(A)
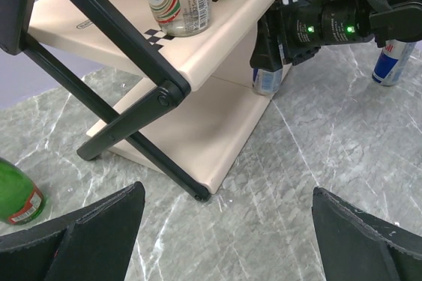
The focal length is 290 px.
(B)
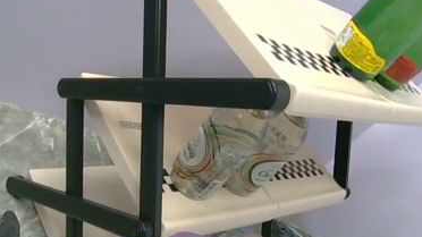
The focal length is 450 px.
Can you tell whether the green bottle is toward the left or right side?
Right.
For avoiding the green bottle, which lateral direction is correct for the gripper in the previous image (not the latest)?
Right.
